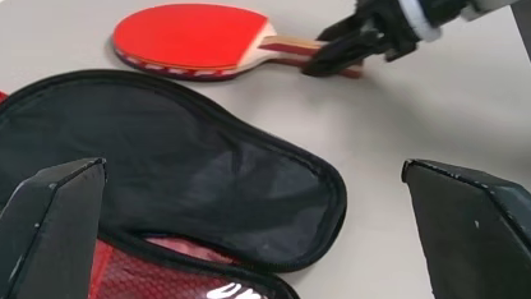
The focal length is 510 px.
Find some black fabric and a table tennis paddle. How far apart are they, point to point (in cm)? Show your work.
Black fabric: pixel (197, 175), depth ~ 35.4 cm
Table tennis paddle: pixel (180, 41), depth ~ 50.6 cm
Gap across the image ~ 12.3 cm
Depth gap = 50.6 - 35.4 = 15.2 cm
Straight-line distance = sqrt(gap across the image**2 + depth gap**2) = sqrt(12.3**2 + 15.2**2) = 19.6 cm
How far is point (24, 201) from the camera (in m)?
0.074
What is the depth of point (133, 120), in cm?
40.5
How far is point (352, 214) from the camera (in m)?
0.338
